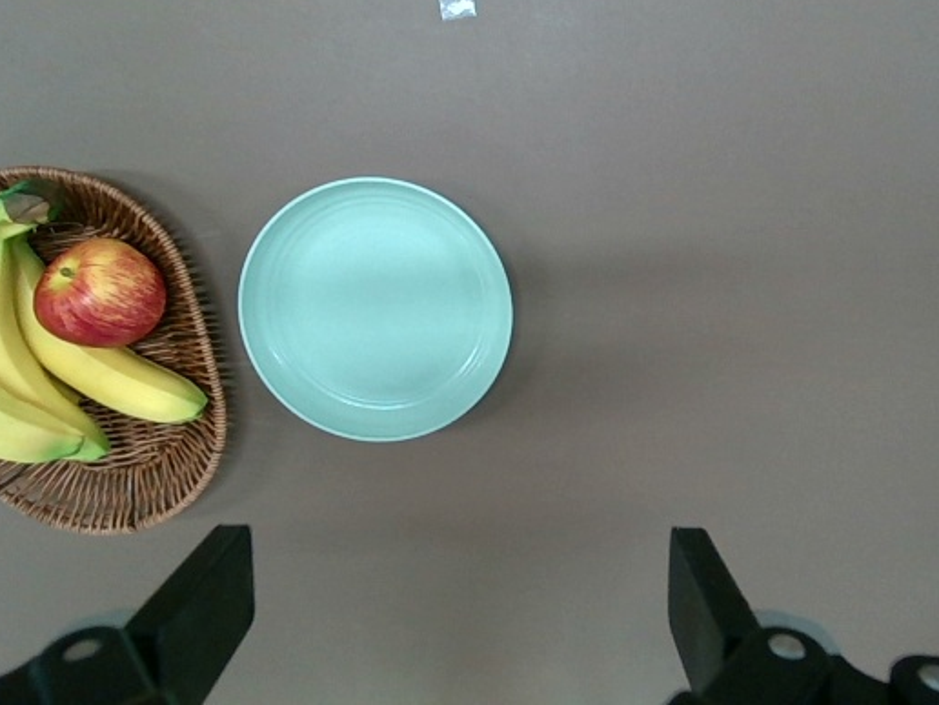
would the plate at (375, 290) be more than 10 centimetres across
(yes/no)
Yes
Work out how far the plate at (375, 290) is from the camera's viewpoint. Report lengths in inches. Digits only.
20.8
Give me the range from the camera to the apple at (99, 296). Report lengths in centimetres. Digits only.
45.7
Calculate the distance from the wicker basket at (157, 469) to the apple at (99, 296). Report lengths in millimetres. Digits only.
167
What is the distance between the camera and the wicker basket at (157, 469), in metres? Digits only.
0.551
